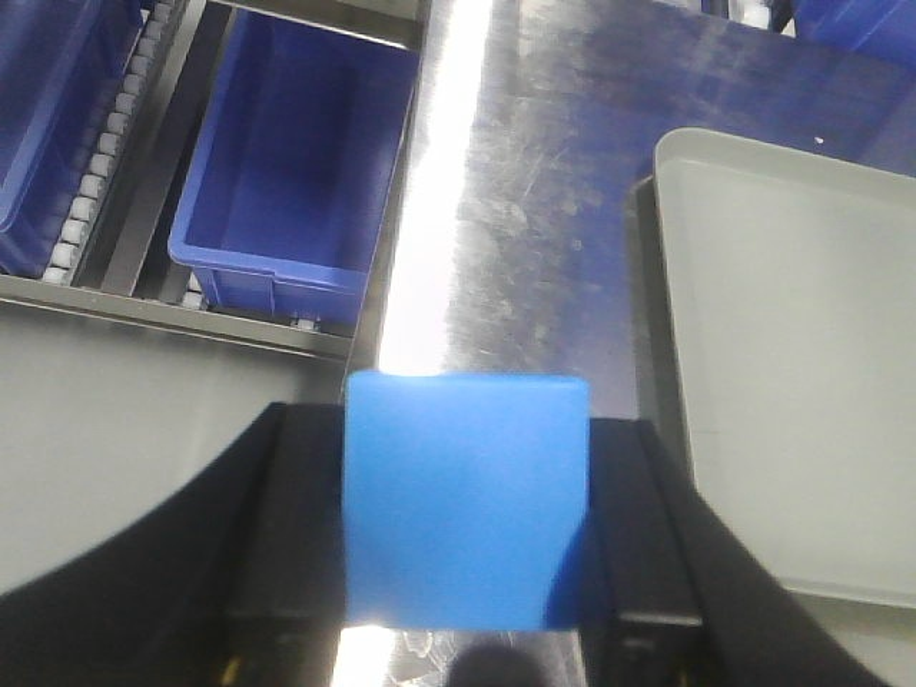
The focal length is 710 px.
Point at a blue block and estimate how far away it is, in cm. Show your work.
Location: (465, 465)
Edge pixels: (463, 629), (467, 376)
Span in pixels = sqrt((467 - 463)^2 + (629 - 376)^2) = 253 px
Actual span ≈ 3.4 cm
Distance from the camera = focal length * actual span / span in pixels = 710 * 3.4 / 253 = 9.5 cm
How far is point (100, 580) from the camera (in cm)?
7.0
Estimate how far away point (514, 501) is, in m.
0.097
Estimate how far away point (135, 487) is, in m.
1.021
